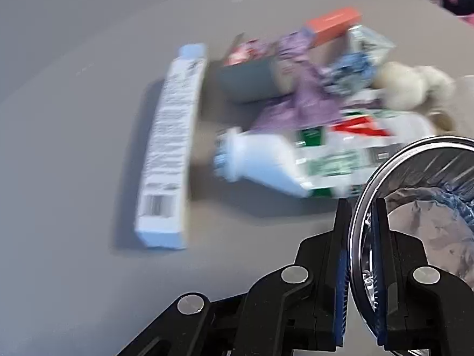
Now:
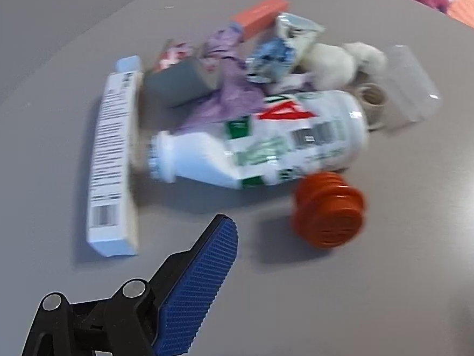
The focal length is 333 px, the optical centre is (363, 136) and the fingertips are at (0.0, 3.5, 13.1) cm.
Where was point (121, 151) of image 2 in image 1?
[182, 140]
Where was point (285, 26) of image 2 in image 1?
[357, 39]
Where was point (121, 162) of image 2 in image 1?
[181, 152]
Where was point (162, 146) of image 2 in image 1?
[233, 144]
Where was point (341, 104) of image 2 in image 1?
[415, 127]
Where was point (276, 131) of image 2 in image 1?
[351, 145]
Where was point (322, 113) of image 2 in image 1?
[396, 133]
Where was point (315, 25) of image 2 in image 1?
[387, 42]
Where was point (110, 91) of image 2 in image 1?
[173, 77]
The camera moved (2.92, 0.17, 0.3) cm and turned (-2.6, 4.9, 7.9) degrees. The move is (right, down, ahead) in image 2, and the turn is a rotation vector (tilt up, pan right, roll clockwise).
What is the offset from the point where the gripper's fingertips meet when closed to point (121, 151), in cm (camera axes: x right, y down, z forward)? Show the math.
In image 1: (182, 140)
Lens distortion: too large to triangulate
Depth ≈ 17.3 cm
Right of the camera ≈ -15.7 cm
Down from the camera ≈ 0.9 cm
Offset = (right, down, depth) - fingertips = (-15.7, 0.9, 17.3) - (0.0, 3.5, 13.1) = (-15.7, -2.6, 4.2) cm
Between the fingers? no
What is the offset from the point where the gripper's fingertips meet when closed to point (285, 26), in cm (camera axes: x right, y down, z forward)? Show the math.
In image 1: (357, 39)
Lens distortion: too large to triangulate
Depth ≈ 29.7 cm
Right of the camera ≈ -7.4 cm
Down from the camera ≈ -10.4 cm
Offset = (right, down, depth) - fingertips = (-7.4, -10.4, 29.7) - (0.0, 3.5, 13.1) = (-7.4, -13.9, 16.6) cm
Between the fingers? no
